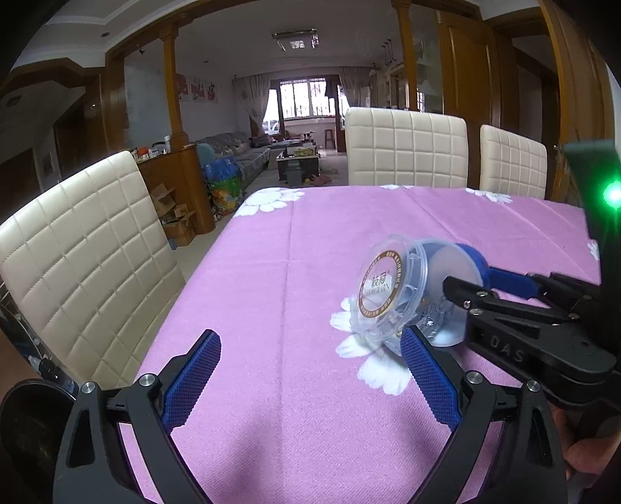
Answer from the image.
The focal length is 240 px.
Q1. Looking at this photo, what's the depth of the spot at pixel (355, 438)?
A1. The camera sees the spot at pixel (355, 438) at a depth of 4.9in.

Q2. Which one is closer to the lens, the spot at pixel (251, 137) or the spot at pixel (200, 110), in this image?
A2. In the depth comparison of the spot at pixel (251, 137) and the spot at pixel (200, 110), the closer one is the spot at pixel (200, 110).

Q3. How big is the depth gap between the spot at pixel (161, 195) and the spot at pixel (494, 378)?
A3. Taking the spot at pixel (494, 378) as the reference, the spot at pixel (161, 195) is farther away by 65.4in.

